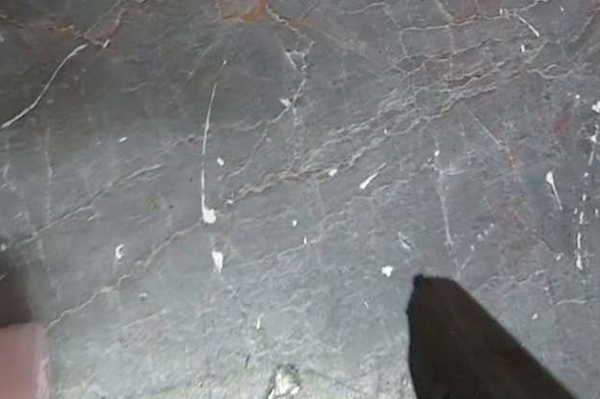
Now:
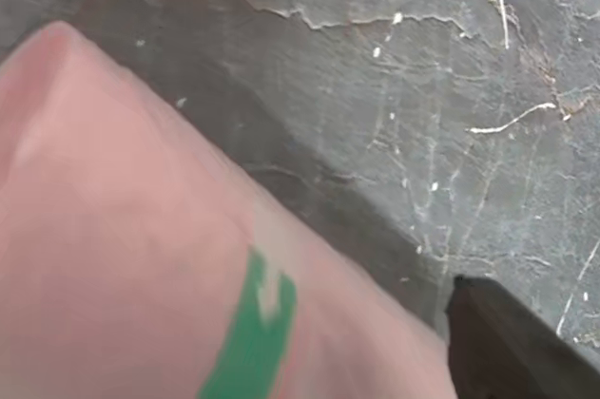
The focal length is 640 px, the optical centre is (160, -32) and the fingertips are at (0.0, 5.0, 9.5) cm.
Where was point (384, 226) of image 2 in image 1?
out of view
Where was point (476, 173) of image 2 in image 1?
[29, 154]
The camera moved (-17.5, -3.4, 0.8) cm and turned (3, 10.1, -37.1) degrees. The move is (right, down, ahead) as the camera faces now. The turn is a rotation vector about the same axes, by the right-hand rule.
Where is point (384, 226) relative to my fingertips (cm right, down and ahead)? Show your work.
In image 1: out of view, so can't triangulate
Depth by eye ≈ 15.2 cm
Right of the camera ≈ 5.3 cm
Down from the camera ≈ 5.8 cm
Offset = (right, down, depth) − fingertips = (5.3, 5.8, 15.2) − (0.0, 5.0, 9.5) = (5.3, 0.8, 5.7) cm
Would the fingertips close on that exact spot? no
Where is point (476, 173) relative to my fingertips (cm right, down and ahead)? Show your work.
In image 1: (29, 154)
Lens distortion: small
With the camera's turn undone = (29, 154) rotated by (-3, -10.1, 37.1) degrees = (-195, 38)
Parallax in x = -195 − 476 = -671 px
Pixels from centre = -195 − 160 = -355 px
Depth = (focal length × move right − pixels from centre × move ahead) ÷ parallax = (640 × (-17.5) − (-355) × 0.8) ÷ (-671) = (-11200 − (-284)) ÷ (-671) = -10916 ÷ (-671) = 16.3 cm
Right of the camera ≈ 8.0 cm
Down from the camera ≈ 4.9 cm
Offset = (right, down, depth) − fingertips = (8.0, 4.9, 16.3) − (0.0, 5.0, 9.5) = (8.0, -0.1, 6.8) cm
Would the fingertips close on that exact spot? no
